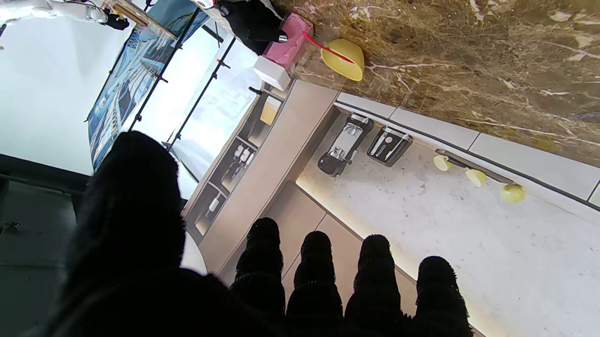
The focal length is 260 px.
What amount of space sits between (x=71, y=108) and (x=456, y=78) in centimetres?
400.2

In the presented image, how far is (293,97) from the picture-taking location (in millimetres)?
1070

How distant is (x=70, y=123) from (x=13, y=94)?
1.774ft

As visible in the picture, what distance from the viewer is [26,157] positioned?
10.579 feet

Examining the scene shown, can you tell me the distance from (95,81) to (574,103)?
12.640 feet

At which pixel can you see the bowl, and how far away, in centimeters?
[344, 58], 47.6 centimeters

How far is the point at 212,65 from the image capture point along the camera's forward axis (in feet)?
8.26

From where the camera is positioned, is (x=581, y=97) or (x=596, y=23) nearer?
(x=596, y=23)

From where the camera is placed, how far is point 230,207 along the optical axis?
1.11 meters

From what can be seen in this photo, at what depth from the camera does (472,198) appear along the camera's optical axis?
23.29 inches

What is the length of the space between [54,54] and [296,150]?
3.21 meters

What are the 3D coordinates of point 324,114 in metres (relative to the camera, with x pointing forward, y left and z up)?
(0.939, -0.078, 0.213)

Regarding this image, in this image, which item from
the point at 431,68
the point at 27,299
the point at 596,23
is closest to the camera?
the point at 596,23

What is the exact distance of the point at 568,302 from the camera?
1.464ft

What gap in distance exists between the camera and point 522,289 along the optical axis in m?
0.49

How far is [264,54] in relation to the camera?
51.1 cm

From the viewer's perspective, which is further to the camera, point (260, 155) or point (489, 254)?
point (260, 155)

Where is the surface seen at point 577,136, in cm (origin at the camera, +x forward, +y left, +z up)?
(36.6, -40.0, 5.2)
